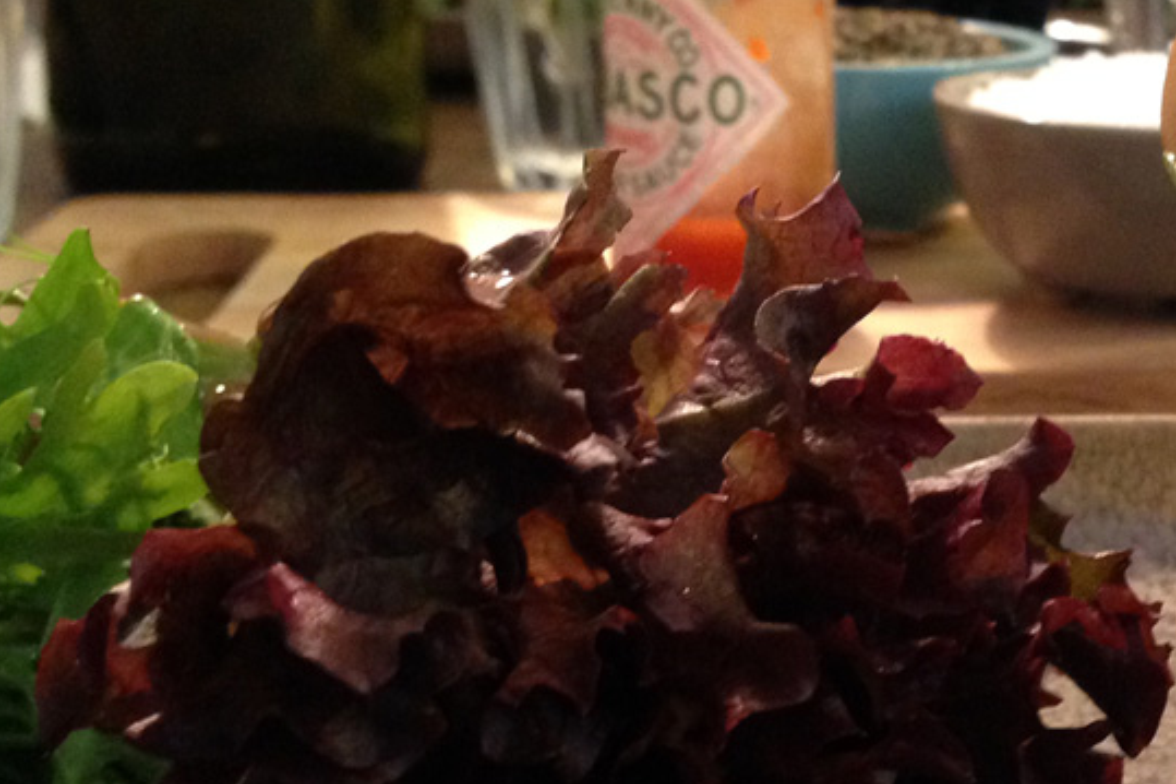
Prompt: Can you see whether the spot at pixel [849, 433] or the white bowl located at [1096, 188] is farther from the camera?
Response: The white bowl located at [1096, 188]

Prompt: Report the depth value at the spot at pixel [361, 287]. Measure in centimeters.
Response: 31.4 cm

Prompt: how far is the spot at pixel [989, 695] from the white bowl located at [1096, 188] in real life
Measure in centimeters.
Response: 16.8 cm

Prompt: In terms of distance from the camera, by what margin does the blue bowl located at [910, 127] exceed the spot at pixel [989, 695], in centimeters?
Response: 20.6 cm

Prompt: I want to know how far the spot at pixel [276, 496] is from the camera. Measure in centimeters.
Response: 31.2 cm

